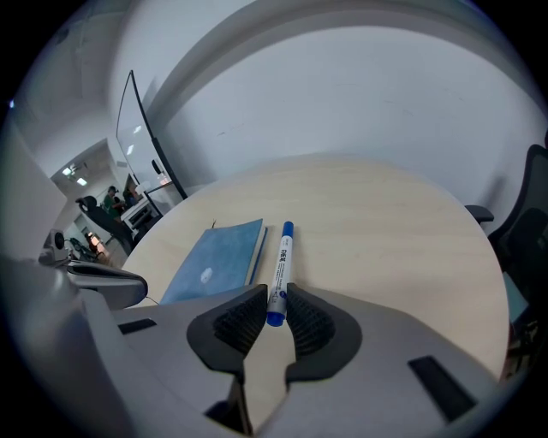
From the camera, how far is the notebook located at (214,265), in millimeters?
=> Looks like 184 millimeters.
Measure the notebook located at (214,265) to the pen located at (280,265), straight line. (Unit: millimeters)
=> 116 millimeters or so.
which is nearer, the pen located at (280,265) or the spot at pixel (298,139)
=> Going with the pen located at (280,265).
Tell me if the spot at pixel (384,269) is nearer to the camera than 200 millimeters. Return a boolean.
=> true
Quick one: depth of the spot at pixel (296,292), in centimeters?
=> It's 9.1 centimeters away.
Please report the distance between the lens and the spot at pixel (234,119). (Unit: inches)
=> That's 24.8 inches.
